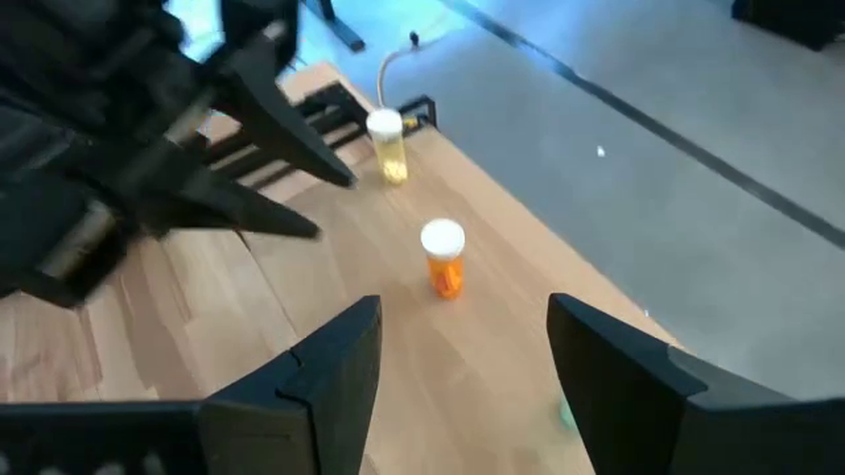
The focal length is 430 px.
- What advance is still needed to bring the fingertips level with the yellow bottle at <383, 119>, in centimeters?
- 24.5 centimeters
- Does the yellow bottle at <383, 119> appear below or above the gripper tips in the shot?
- above
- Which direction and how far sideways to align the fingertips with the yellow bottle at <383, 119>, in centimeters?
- 4.8 centimeters left
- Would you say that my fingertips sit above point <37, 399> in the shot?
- yes
